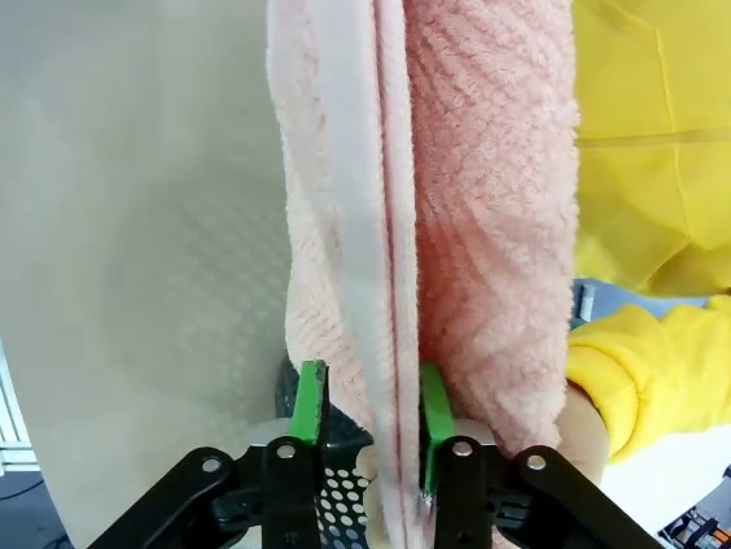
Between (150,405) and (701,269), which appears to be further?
(150,405)

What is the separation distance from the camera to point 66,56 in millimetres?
384

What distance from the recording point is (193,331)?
50.2cm

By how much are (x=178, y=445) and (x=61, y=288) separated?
0.777ft

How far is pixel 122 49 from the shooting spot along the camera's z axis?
404 millimetres

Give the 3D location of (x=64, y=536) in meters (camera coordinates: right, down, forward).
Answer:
(-1.199, 1.053, 1.392)

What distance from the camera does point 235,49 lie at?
446 millimetres

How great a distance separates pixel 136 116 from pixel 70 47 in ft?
0.370

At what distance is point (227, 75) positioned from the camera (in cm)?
45.0

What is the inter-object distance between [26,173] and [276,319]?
32.9 cm

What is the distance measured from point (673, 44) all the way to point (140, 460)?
724 mm

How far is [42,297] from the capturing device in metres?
0.431

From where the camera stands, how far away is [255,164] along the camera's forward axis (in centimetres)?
48.4

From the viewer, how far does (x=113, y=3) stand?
386mm

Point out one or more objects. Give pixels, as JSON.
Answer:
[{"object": "towel", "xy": [482, 147]}]

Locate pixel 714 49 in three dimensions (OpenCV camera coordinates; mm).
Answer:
(284, -180, 272)

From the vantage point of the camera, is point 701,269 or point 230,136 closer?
point 701,269
